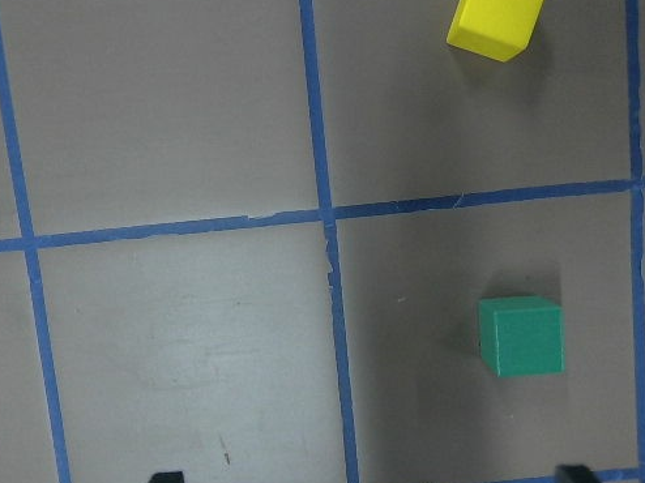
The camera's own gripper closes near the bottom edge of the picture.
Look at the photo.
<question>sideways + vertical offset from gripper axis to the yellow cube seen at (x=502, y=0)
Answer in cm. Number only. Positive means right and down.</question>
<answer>(10.9, -20.6)</answer>
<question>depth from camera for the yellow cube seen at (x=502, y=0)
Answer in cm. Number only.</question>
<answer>40.6</answer>
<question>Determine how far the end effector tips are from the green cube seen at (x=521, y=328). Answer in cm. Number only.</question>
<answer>30.5</answer>
